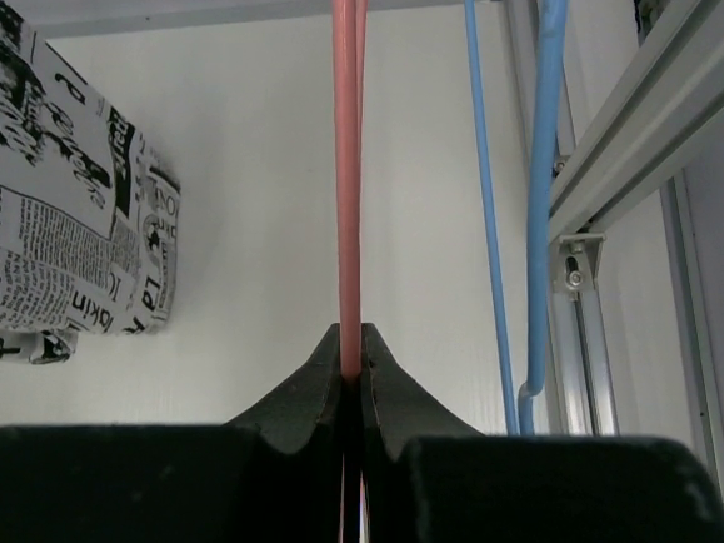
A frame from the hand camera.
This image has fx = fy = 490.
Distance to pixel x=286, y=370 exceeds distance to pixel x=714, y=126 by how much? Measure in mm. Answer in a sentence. Relative to pixel x=714, y=126, pixel x=286, y=370 is further back by 240 millimetres.
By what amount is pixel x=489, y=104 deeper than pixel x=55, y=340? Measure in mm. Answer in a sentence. Compared with pixel x=55, y=340, pixel x=489, y=104 is farther from the lens by 124 millimetres.
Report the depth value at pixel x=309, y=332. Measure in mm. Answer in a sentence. Relative to the camera, pixel x=309, y=332 sits at a depth of 459 millimetres.
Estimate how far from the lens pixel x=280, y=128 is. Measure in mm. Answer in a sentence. Pixel x=280, y=128 appears at a camera distance of 509 millimetres.
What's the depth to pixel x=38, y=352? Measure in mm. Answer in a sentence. The range from the camera to pixel x=38, y=352 is 362 millimetres.
